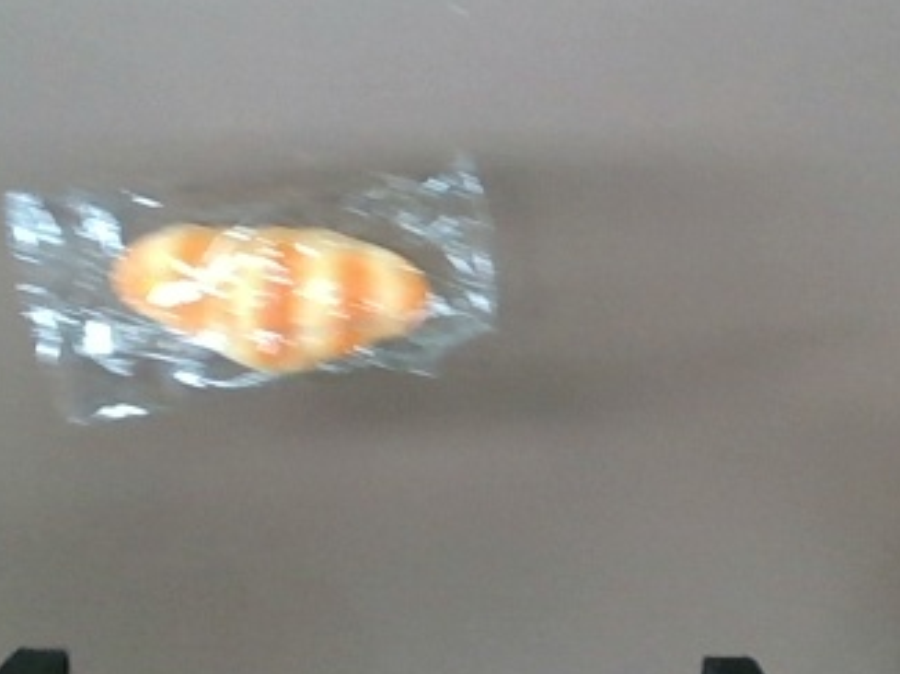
gripper approach offset of the wrapped roll at 260,291: 288 millimeters
the wrapped roll at 260,291 sideways correction: left by 67 millimeters
